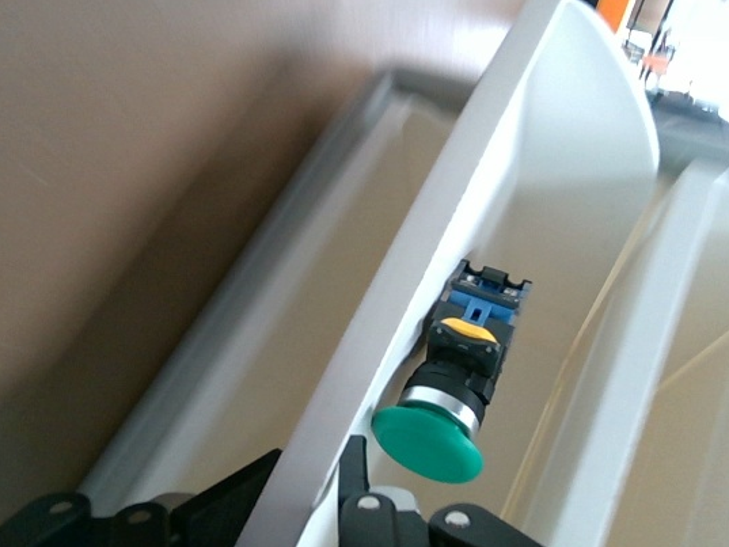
distance from the surface at (x=699, y=177) to the green-capped button near (x=432, y=440) in centimetres? No need to be exact. Leave out the unit. 15
At what distance from the camera does the green-capped button near (x=432, y=440) appear in centimetres? No need to be exact. Leave out the unit. 16
For this image, determine the depth of the surface at (x=595, y=314). Give it in centimetres. No need to be exact. Leave out the unit. 25
At what distance from the camera does the surface at (x=702, y=360) appear in centimetres? No need to be exact. Leave out the unit. 26
closer to camera: the surface at (x=599, y=454) or the surface at (x=253, y=395)? surface at (x=599, y=454)
